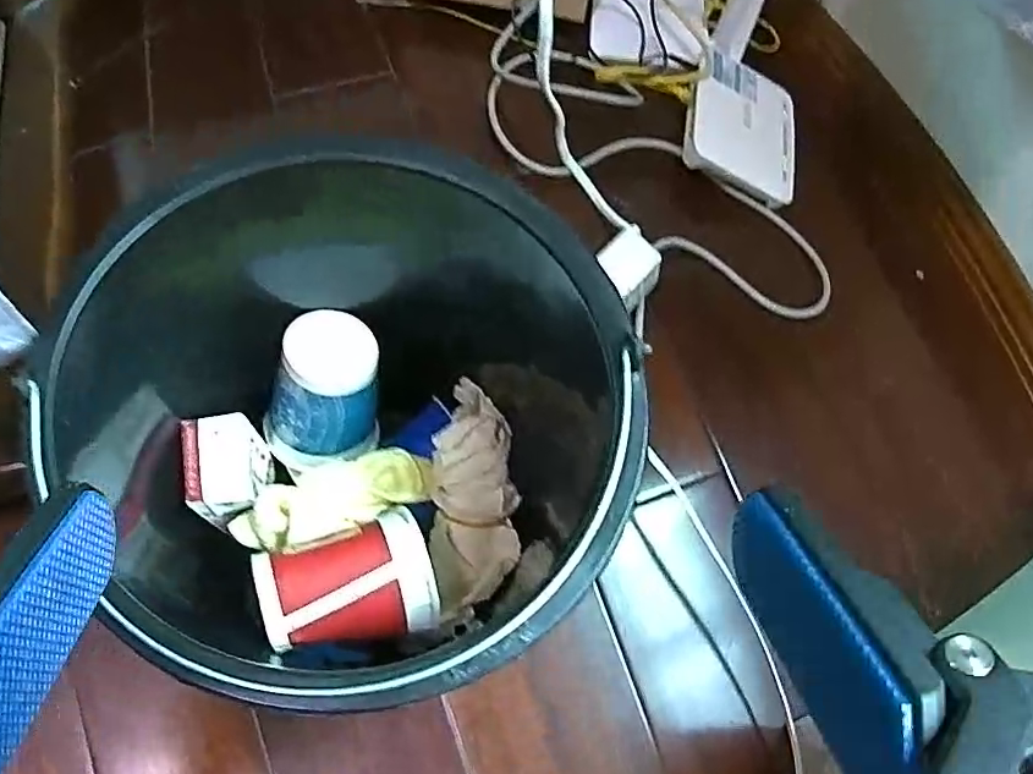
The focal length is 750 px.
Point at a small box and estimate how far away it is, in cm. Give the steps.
Pixel: (225, 457)
Endpoints: (224, 415), (231, 518)
Span in pixels = √((231 − 224)² + (518 − 415)²) = 103 px
True span ≈ 5.7 cm
Distance = focal length × true span / span in pixels = 750 × 5.7 / 103 = 41.5 cm
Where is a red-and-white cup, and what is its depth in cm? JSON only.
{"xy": [367, 585], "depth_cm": 32.7}
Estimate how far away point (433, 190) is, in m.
0.336
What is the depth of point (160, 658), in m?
0.214
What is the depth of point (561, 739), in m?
0.408
